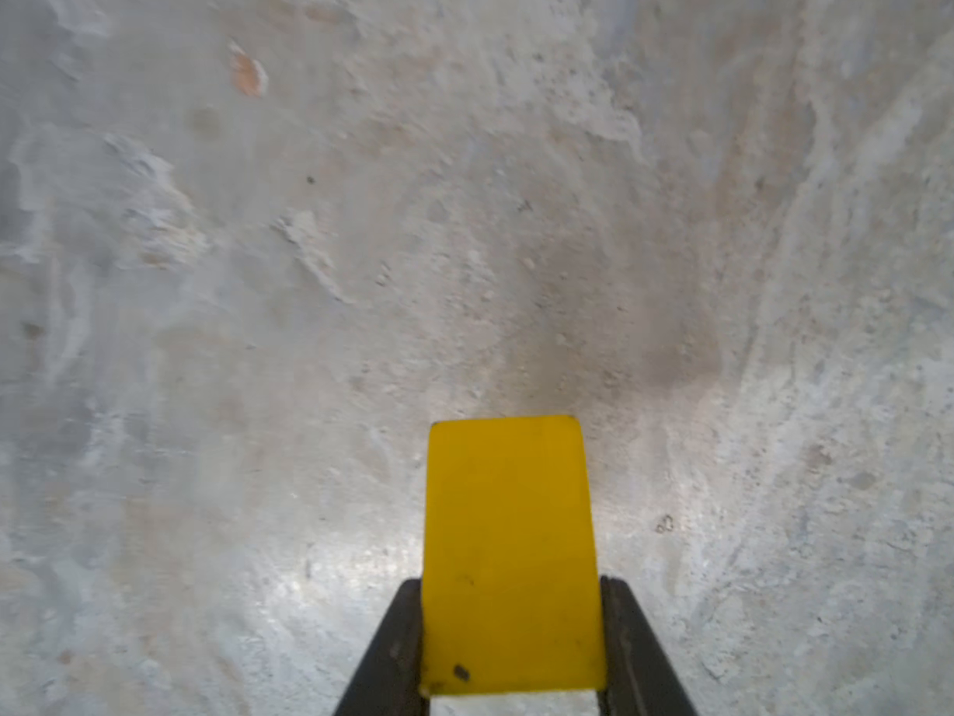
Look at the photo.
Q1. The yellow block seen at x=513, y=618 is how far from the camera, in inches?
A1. 3.3 inches

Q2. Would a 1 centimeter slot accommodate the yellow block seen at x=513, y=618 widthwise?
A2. no

